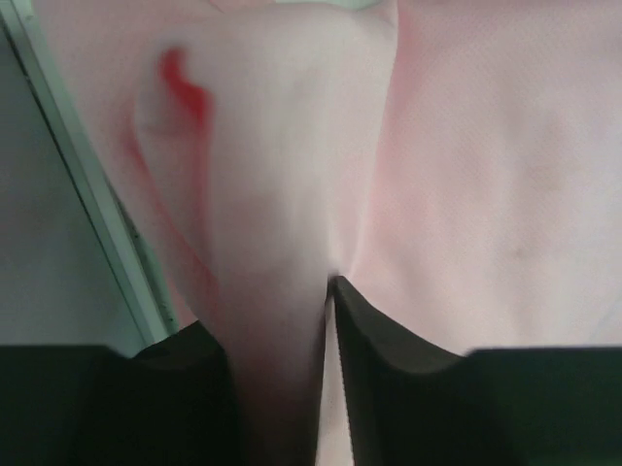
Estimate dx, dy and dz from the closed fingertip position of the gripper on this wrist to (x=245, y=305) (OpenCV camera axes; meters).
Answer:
(-0.015, 0.001, -0.043)

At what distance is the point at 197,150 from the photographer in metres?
0.121

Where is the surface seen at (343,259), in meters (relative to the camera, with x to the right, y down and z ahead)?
(0.017, 0.010, 0.160)

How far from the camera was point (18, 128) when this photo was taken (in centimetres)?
15.4

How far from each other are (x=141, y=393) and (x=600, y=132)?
0.200 metres

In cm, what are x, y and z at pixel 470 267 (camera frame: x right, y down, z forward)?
(7.9, 1.5, 17.9)

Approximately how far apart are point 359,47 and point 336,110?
24 millimetres

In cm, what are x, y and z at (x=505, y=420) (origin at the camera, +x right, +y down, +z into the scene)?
(1.6, 1.5, 3.0)

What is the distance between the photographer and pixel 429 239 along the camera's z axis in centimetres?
17.0

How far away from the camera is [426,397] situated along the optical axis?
43mm

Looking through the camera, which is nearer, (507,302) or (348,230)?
(348,230)

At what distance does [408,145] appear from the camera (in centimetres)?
16.1

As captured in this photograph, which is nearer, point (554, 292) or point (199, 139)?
point (199, 139)

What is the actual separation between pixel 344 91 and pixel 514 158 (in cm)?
8.1

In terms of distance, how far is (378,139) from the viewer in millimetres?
158

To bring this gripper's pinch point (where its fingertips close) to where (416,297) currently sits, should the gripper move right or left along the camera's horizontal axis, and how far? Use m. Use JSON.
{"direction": "right", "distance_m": 0.055}

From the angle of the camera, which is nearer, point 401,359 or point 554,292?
point 401,359

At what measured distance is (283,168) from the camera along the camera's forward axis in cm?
12.7

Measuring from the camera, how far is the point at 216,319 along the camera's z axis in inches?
3.77

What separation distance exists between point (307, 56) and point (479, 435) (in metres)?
0.125

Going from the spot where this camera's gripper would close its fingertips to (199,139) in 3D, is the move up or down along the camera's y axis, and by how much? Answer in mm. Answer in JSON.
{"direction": "up", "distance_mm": 49}

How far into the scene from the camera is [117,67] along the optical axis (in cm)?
12.8

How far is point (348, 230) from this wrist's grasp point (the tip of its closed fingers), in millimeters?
31

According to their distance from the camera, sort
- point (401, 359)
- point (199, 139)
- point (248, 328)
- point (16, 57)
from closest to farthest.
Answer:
point (401, 359) → point (248, 328) → point (199, 139) → point (16, 57)

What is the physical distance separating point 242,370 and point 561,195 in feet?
0.537

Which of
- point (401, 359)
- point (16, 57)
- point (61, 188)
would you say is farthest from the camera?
point (61, 188)

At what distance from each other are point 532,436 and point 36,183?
192 millimetres
